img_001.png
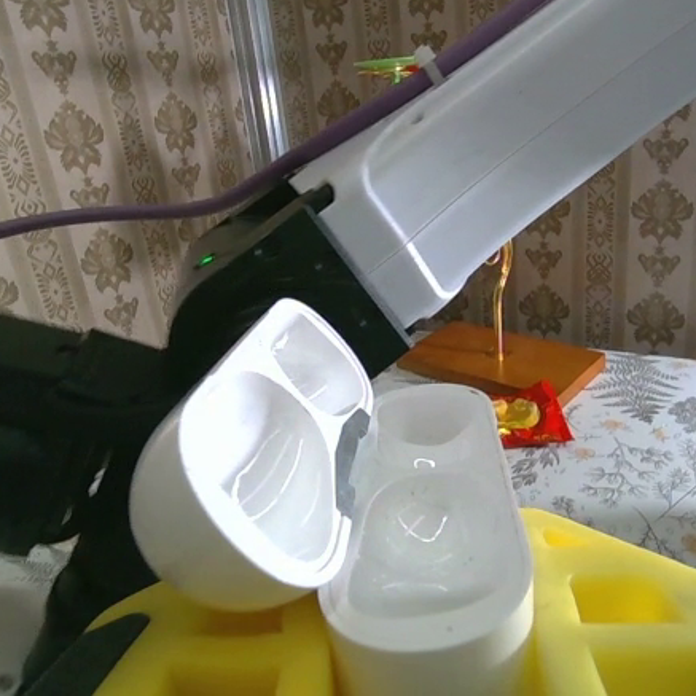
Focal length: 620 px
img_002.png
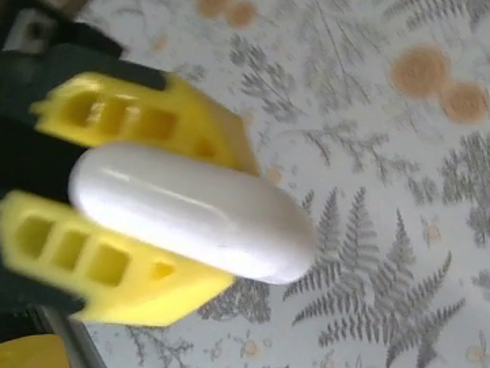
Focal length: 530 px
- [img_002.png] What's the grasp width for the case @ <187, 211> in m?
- approximately 0.022 m
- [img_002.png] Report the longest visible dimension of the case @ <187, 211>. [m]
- approximately 0.060 m
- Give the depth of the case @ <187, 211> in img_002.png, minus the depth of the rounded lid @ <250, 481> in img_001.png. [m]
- 0.058 m
